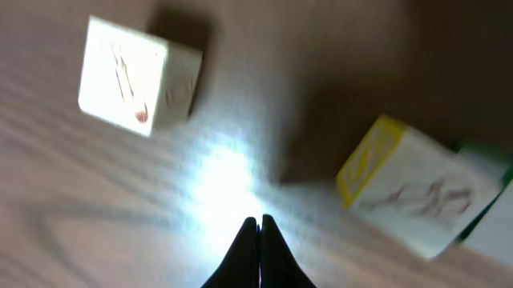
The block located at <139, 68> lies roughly 2.8 inches from the fingertips.
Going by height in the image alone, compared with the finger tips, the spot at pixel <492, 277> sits lower.
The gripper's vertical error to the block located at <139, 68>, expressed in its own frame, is 2.3 inches up.
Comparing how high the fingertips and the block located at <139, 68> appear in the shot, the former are lower.
